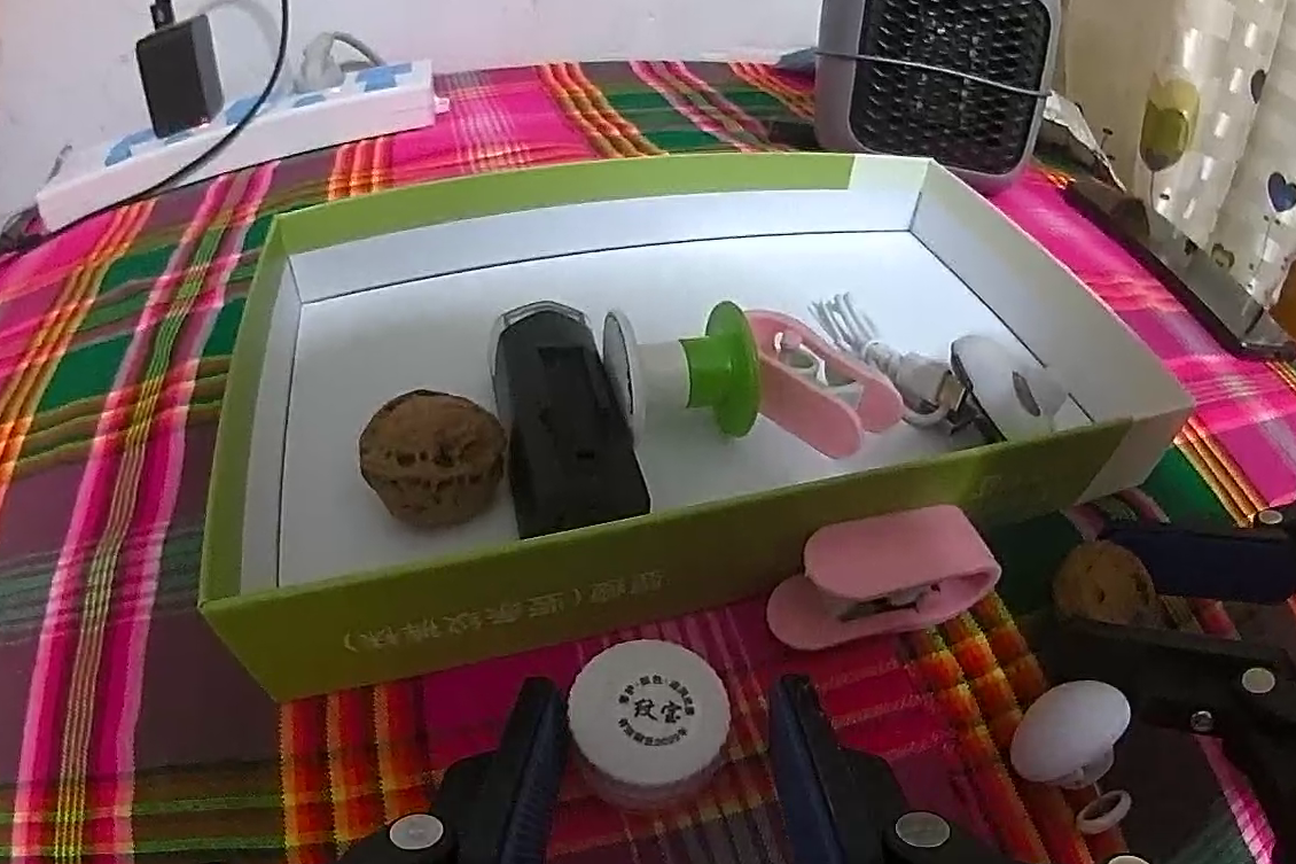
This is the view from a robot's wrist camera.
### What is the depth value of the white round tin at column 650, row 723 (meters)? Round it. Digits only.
0.11

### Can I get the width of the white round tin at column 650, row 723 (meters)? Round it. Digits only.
0.03

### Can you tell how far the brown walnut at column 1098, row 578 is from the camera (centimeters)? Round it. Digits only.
13

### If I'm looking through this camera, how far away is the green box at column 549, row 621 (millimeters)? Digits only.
129

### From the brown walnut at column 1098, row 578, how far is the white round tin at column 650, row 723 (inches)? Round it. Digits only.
4

